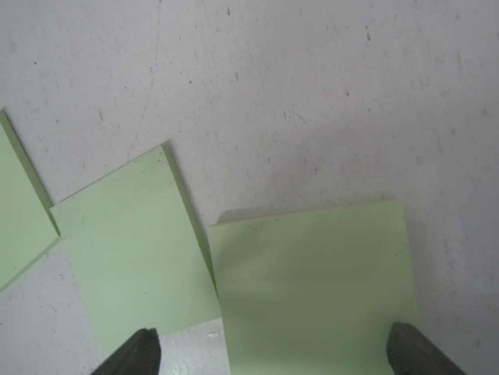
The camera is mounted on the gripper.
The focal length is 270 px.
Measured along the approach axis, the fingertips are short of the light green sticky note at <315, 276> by 1.3 cm.
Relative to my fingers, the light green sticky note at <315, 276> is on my right.
